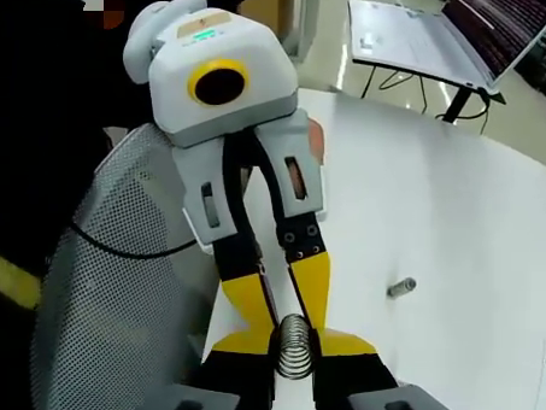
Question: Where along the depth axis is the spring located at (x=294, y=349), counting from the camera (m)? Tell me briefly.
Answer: Roughly 0.102 meters from the viewpoint.

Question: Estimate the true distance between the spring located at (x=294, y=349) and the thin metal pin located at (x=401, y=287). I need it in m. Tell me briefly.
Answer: Somewhere around 0.197 meters.

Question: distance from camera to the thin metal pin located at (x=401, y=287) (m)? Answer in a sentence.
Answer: The camera is 0.246 meters from the thin metal pin located at (x=401, y=287).

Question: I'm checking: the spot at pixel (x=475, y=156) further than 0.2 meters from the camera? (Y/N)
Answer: Y

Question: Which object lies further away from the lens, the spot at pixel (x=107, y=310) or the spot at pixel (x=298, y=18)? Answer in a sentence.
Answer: The spot at pixel (x=298, y=18) lies farther out.

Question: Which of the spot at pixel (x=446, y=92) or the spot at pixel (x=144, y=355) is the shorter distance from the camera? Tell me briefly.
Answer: Closer: the spot at pixel (x=144, y=355)

